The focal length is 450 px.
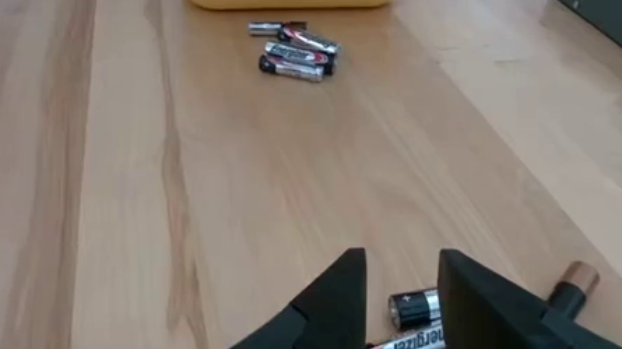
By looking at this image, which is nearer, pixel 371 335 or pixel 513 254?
pixel 371 335

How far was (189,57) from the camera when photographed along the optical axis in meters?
0.318

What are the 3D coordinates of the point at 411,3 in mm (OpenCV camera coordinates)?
(91, -154, 403)

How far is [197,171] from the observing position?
24.1 centimetres

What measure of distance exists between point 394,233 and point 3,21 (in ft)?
1.032

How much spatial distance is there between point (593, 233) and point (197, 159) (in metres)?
0.209

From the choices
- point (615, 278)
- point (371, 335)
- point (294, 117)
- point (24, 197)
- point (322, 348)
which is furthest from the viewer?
point (294, 117)

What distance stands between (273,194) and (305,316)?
16.1 cm

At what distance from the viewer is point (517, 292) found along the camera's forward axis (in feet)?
0.251

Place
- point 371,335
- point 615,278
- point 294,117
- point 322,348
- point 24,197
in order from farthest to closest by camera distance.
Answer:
point 294,117
point 24,197
point 615,278
point 371,335
point 322,348

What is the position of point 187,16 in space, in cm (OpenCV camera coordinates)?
(-9.3, -12.1, 36.1)

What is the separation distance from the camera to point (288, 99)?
28.9 cm

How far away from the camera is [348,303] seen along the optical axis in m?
0.075

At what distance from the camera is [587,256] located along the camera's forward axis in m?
0.206

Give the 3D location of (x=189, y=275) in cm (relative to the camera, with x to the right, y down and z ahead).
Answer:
(-5.0, 4.3, 19.5)

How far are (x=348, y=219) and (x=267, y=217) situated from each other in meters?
0.039

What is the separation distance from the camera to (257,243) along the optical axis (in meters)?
0.208

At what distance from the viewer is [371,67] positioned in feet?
1.053

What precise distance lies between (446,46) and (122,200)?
25.7 centimetres

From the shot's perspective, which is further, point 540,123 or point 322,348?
point 540,123

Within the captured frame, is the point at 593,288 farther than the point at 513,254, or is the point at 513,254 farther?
the point at 513,254

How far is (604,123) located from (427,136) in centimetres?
12.8

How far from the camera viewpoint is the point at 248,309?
184 millimetres
